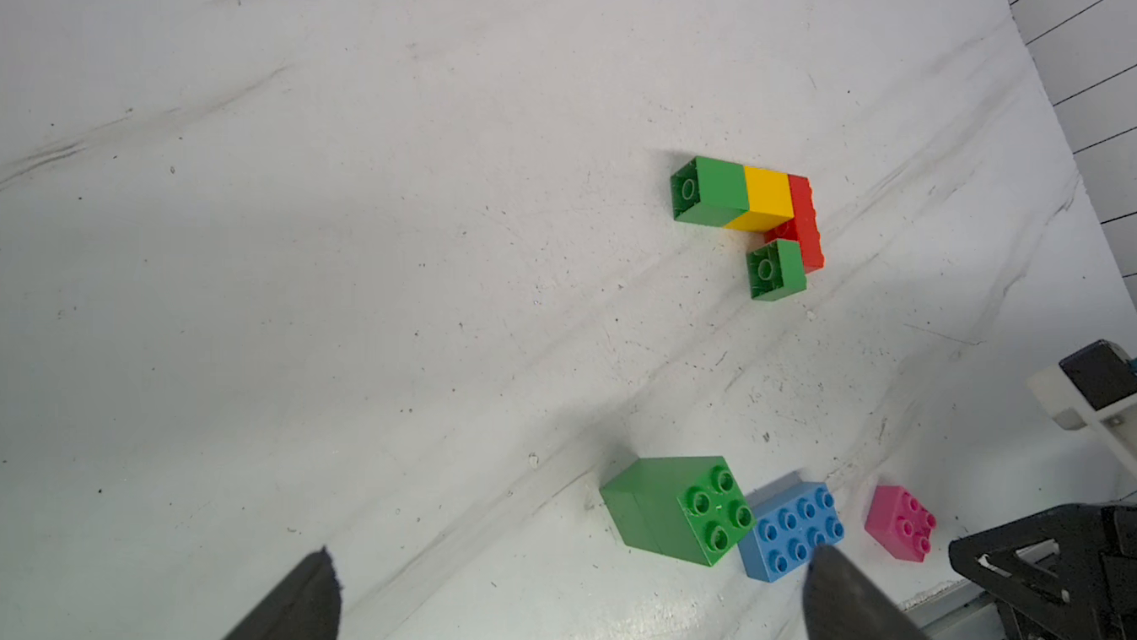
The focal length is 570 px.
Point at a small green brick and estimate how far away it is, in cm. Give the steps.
Position in the image: (708, 186)
Opposite edges: (671, 191), (747, 191)
Span in pixels = 747 - 671 = 76 px
Real span ~ 4.8 cm
Distance from the camera = focal length * real span / span in pixels = 570 * 4.8 / 76 = 36.0 cm
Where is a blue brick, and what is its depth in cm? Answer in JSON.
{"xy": [799, 523], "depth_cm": 33.2}
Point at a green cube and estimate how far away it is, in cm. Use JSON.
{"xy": [675, 502], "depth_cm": 25.3}
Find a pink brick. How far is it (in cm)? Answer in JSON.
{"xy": [900, 523], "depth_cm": 36.0}
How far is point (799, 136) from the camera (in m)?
0.458
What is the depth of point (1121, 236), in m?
0.616
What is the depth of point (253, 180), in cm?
28.5
